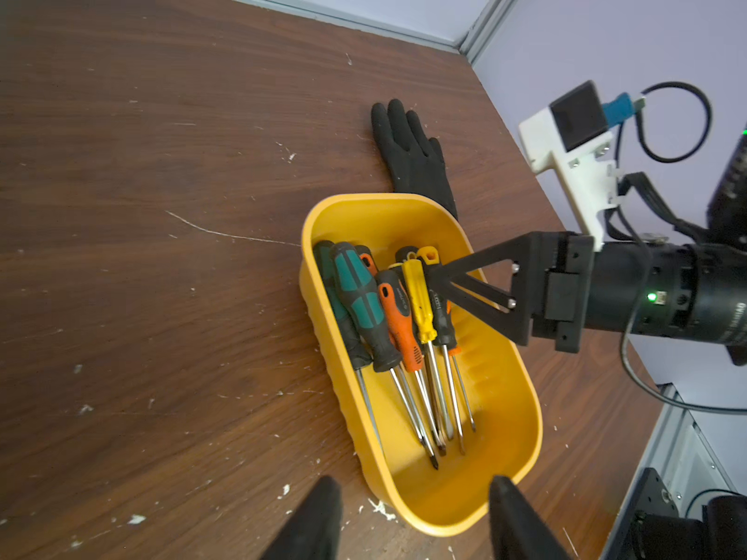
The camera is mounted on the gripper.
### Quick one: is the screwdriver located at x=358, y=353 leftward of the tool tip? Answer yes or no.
Yes.

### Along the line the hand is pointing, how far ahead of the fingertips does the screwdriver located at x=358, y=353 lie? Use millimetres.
About 147 millimetres.

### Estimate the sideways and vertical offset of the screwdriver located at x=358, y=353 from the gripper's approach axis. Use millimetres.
42 millimetres to the left; 61 millimetres down.

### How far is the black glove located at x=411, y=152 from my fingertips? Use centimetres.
About 37.4 centimetres.

